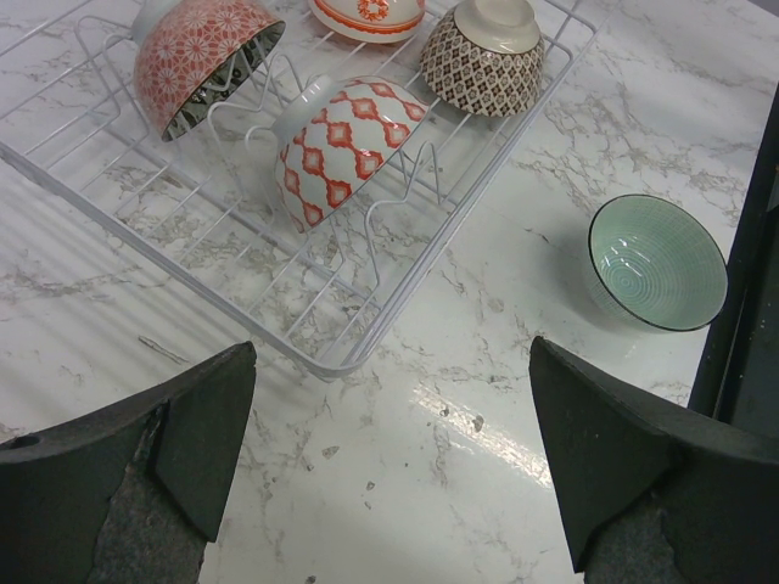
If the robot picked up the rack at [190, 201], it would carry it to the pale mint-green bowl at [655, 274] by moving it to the right in the frame.
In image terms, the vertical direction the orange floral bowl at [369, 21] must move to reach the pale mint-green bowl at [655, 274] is down.
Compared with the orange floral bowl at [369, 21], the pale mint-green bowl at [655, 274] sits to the right in the photo.
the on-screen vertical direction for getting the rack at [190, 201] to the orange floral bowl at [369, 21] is up
